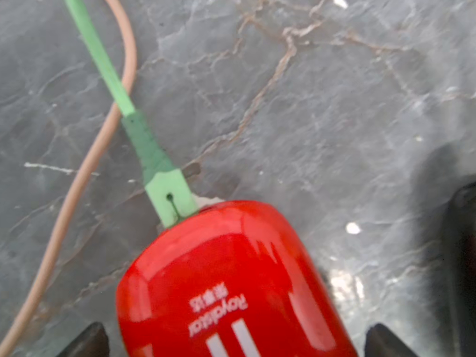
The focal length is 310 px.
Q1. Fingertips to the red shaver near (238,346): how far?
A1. about 0.025 metres

